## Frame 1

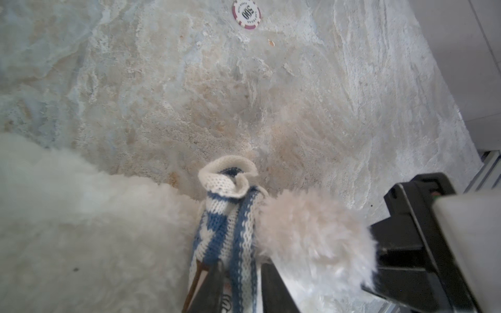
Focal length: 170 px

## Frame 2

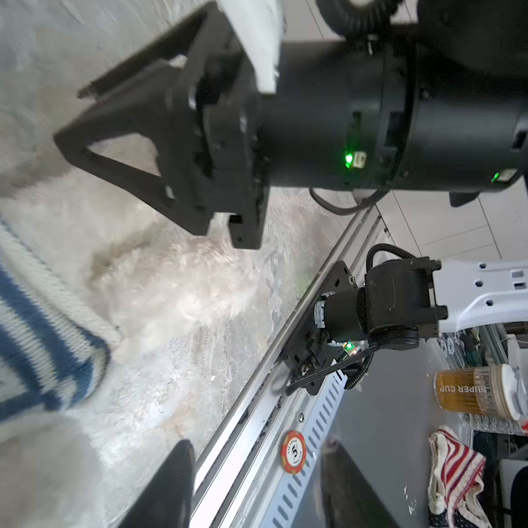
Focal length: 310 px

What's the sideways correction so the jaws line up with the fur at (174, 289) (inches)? left 1.9 inches
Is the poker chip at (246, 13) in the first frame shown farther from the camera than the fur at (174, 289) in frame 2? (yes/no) yes
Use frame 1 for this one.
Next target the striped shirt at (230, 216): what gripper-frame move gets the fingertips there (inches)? left 0.2 inches, then up 0.8 inches, then forward 0.5 inches
